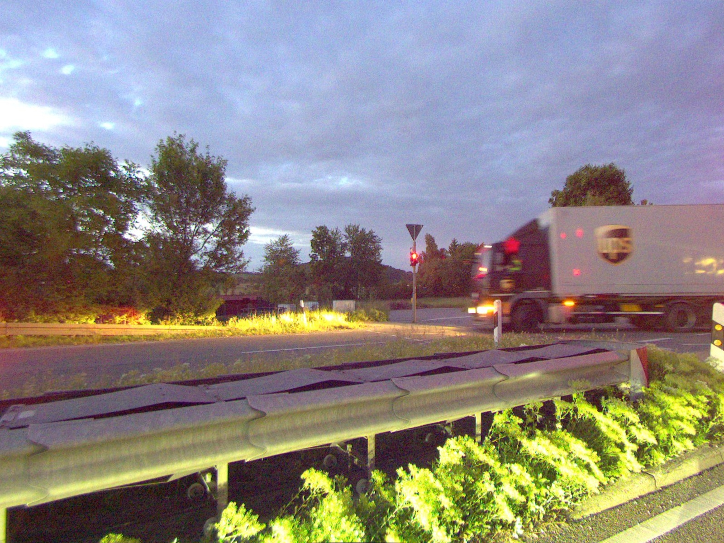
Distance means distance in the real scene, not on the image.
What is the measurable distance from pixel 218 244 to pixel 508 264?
11160mm

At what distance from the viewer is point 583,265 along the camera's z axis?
1462 centimetres

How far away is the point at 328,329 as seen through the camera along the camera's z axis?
16.4m

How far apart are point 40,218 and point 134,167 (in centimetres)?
421

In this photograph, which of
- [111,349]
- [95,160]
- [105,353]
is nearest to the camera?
[105,353]

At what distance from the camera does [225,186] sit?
18.1 meters

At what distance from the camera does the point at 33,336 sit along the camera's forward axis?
14470 millimetres

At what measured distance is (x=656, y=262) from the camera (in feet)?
47.3

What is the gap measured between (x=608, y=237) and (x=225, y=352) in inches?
487

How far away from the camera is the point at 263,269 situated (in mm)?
70405

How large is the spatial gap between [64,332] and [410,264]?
44.6ft

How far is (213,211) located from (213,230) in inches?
33.0

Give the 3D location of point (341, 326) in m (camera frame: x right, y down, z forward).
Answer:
(-0.78, 2.06, 17.15)

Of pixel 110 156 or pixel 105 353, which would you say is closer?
pixel 105 353

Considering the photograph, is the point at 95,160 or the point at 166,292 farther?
the point at 166,292

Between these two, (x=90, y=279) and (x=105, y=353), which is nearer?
(x=105, y=353)

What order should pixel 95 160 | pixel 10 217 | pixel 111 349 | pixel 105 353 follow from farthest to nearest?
pixel 10 217 → pixel 95 160 → pixel 111 349 → pixel 105 353

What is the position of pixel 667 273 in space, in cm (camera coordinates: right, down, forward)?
(979, 5, 1437)

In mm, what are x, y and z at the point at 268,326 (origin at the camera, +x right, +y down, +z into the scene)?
(-3266, 1834, 15391)

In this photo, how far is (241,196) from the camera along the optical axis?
1688cm

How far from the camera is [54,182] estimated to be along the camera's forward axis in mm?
14869

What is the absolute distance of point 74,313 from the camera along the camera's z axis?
15.1 meters

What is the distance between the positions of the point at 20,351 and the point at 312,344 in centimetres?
701
